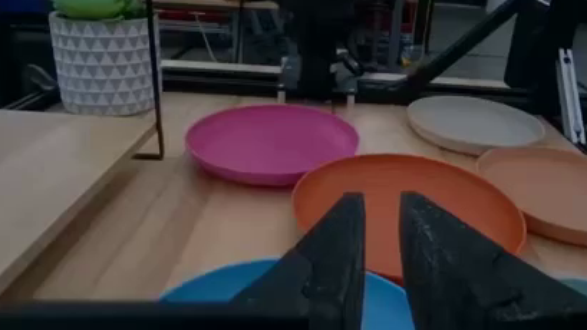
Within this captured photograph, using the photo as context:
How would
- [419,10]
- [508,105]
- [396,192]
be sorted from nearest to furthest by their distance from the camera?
[396,192], [508,105], [419,10]

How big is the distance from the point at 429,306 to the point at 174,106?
24.58 inches

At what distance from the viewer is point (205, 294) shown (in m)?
0.308

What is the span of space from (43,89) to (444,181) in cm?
54.5

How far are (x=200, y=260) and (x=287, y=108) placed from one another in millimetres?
291

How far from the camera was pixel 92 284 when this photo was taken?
34.0cm

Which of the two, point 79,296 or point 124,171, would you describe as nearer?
point 79,296

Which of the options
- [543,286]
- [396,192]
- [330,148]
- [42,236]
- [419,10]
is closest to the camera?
[543,286]

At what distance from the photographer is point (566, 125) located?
1.985 ft

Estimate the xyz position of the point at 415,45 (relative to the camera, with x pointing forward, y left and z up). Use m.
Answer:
(3.330, -0.908, 0.890)

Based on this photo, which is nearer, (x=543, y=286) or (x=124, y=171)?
(x=543, y=286)

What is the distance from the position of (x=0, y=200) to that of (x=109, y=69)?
0.894 feet

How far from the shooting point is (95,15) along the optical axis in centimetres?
57.6

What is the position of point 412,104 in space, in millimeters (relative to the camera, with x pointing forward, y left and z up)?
(659, -174, 89)

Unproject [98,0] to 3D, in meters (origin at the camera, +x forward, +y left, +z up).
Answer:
(0.574, 0.233, 0.198)

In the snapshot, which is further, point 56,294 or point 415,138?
point 415,138

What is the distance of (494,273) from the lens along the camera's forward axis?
0.065 metres

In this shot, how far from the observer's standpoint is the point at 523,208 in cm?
41.0

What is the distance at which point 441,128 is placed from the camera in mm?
603

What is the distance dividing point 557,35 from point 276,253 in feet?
1.814

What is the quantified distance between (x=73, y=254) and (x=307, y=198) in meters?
0.189

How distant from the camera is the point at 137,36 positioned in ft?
1.947

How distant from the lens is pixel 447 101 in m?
0.668
